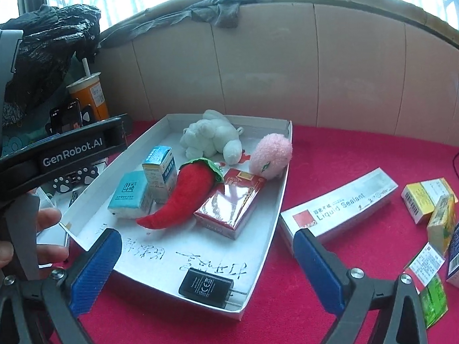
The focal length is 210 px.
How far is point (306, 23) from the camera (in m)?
0.262
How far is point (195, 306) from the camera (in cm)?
16.3
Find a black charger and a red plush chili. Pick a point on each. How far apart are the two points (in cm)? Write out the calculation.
Black charger: at (206, 289), depth ~ 15.6 cm
Red plush chili: at (183, 196), depth ~ 23.4 cm
Difference in the image plane ~ 7.8 cm
Depth difference = 23.4 - 15.6 = 7.8 cm
Distance = sqrt(difference in the image plane**2 + depth difference**2) = sqrt(7.8**2 + 7.8**2) = 11.0 cm
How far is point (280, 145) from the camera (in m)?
0.226
